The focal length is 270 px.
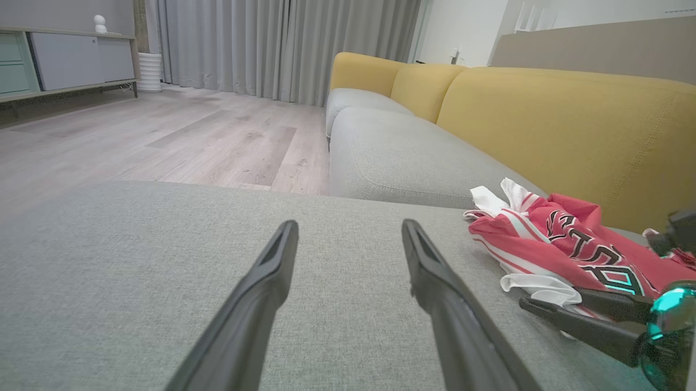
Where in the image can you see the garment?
(549,239)

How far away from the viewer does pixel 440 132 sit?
1.157 meters

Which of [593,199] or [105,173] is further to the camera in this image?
[105,173]

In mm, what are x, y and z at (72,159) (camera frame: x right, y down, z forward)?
(-1230, -219, 1126)

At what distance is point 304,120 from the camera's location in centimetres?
253.3

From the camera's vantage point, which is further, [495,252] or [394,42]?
[394,42]

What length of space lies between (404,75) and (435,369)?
2.457m

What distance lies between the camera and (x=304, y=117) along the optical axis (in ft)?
8.756

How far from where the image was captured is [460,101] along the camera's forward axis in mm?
1349

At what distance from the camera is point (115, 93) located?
232.8cm

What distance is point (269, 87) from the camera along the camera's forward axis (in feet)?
10.844

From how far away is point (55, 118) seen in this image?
5.054ft

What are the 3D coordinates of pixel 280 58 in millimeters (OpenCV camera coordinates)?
(-811, -1809, 3164)

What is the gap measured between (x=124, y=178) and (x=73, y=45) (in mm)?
1318

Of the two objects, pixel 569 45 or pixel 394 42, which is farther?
pixel 394 42

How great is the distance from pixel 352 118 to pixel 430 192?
0.698 meters

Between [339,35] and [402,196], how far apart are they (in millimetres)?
3245

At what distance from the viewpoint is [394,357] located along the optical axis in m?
0.182
